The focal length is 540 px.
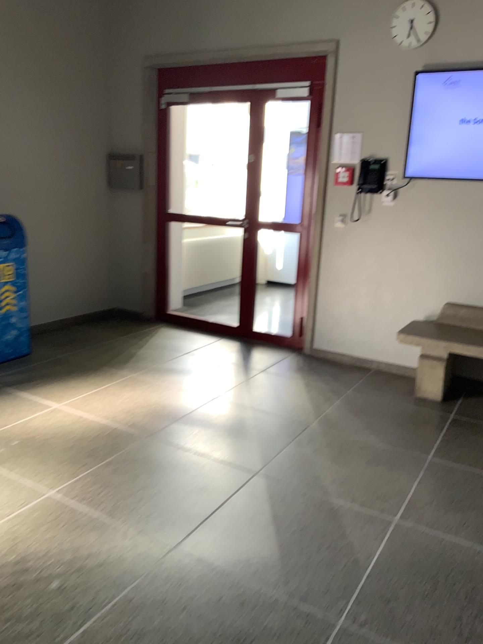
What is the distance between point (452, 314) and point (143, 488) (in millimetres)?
2493

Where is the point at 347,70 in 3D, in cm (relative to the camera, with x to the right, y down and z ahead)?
(78, -187, 404)

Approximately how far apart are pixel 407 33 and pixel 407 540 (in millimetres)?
3316

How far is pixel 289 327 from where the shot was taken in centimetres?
488

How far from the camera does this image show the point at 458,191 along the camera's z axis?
3.81m

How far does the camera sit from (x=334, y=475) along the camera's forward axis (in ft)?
8.88

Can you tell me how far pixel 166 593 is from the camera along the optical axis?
1.88 m

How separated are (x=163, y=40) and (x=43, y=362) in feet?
10.2

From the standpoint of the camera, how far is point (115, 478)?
102 inches

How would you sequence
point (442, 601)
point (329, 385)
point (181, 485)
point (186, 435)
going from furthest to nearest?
point (329, 385) → point (186, 435) → point (181, 485) → point (442, 601)

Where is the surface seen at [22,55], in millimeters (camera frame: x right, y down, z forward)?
(-1812, -2182, 4449)

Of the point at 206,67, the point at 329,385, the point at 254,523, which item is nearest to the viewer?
the point at 254,523

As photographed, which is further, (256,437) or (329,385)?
(329,385)

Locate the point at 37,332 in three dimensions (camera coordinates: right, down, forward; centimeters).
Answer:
(-182, 11, 480)

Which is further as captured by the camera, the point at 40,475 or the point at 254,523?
the point at 40,475

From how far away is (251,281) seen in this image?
15.9ft

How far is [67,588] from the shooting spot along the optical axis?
1894 millimetres

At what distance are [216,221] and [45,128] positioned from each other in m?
1.71

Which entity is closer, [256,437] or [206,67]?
[256,437]

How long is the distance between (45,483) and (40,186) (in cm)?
307

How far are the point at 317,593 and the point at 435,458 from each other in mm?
1293

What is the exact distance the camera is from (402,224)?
405cm

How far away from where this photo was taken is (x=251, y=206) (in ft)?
15.4
